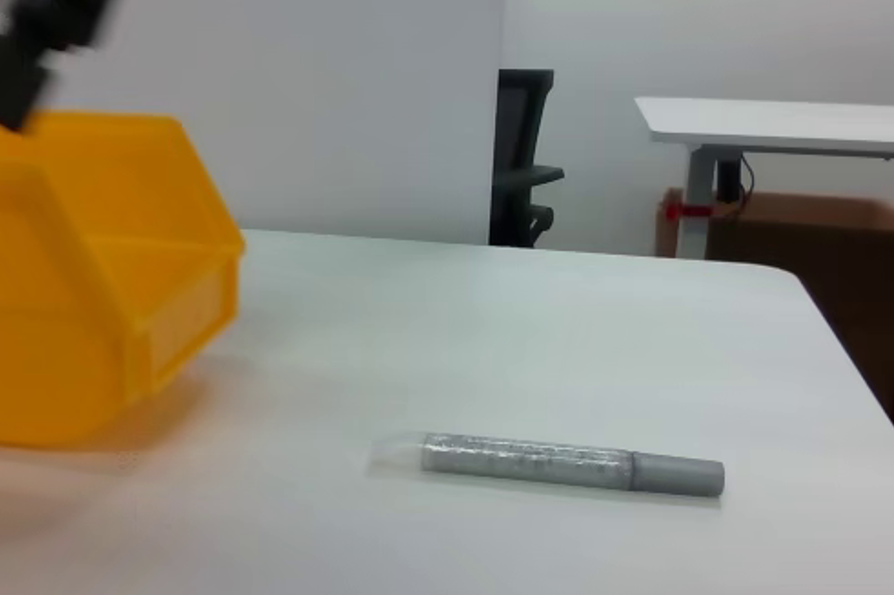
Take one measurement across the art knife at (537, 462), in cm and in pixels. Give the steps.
Actual span ≈ 13.1 cm
Endpoints: (380, 448), (724, 480)
Span in pixels = √((724 - 380)² + (480 - 448)²) = 345 px
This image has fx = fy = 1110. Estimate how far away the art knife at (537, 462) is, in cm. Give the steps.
Distance from the camera = focal length × actual span / span in pixels = 1110 × 13.1 / 345 = 42.1 cm
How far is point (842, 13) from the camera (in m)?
2.53
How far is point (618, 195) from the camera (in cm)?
272.7
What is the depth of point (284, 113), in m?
0.83
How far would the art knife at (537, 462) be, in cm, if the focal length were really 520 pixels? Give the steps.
Distance from the camera = focal length × actual span / span in pixels = 520 × 13.1 / 345 = 19.7 cm
